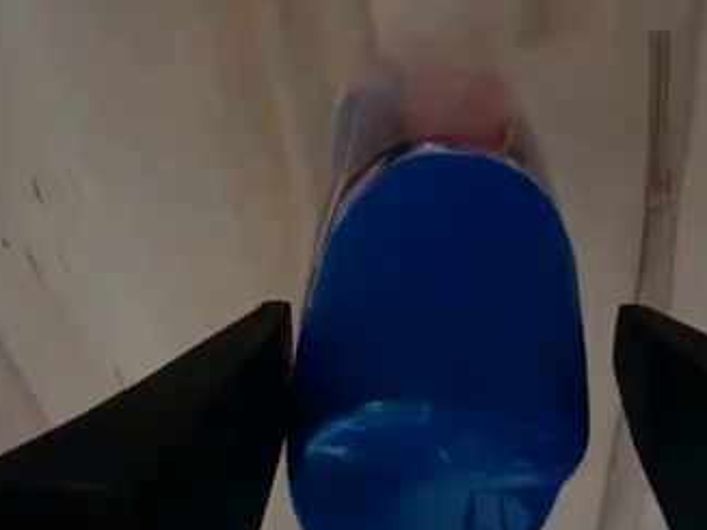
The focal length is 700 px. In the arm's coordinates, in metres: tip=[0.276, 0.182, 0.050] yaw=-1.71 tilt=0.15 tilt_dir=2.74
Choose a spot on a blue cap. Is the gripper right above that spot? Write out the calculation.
Blue cap: at (444, 388)
Where the gripper would land: (469, 340)
Error right in the picture ≈ -0.004 m
Error up in the picture ≈ 0.010 m (as if seen from straight overhead; perspective puts the point's pixel below the landing spot)
Picture right, in the arm's axes = (cos(yaw), sin(yaw)) = (cos(-1.71), sin(-1.71)) = (-0.139, -0.990)
Picture up, in the arm's axes = (-sin(yaw), cos(yaw)) = (0.990, -0.139)
Move = error right · picture right + error up · picture up = -0.004 · (-0.139, -0.990) + 0.010 · (0.990, -0.139) = (0.010, 0.003) m
New position = tip + move = (0.276, 0.182) + (0.010, 0.003) = (0.286, 0.185) m
Length of the move = √(0.010² + 0.003²) = 0.010 m
Lined up (within 0.02 m)? 0.010 < 0.02, so yes
